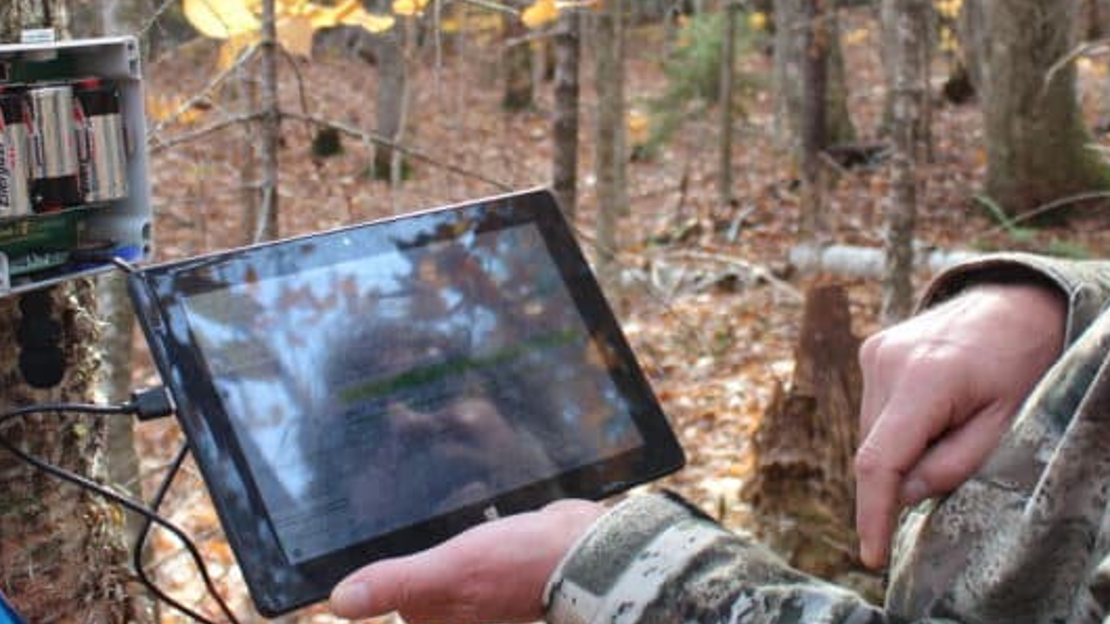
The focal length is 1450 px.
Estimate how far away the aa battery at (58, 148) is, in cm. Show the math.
Edges: (52, 86), (58, 211)
True span ≈ 14.2 cm
Apparent span = √((58 - 52)² + (211 - 86)²) = 125 px
Depth = focal length × true span / apparent span = 1450 × 14.2 / 125 = 164.7 cm
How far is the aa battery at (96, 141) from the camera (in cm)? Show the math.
Edges: (97, 78), (105, 202)
True span ≈ 14.8 cm
Apparent span = √((105 - 97)² + (202 - 78)²) = 124 px
Depth = focal length × true span / apparent span = 1450 × 14.8 / 124 = 173.1 cm
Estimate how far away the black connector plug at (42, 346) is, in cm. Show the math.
Edges: (39, 290), (45, 390)
True span ≈ 11.9 cm
Apparent span = √((45 - 39)² + (390 - 290)²) = 100 px
Depth = focal length × true span / apparent span = 1450 × 11.9 / 100 = 172.6 cm
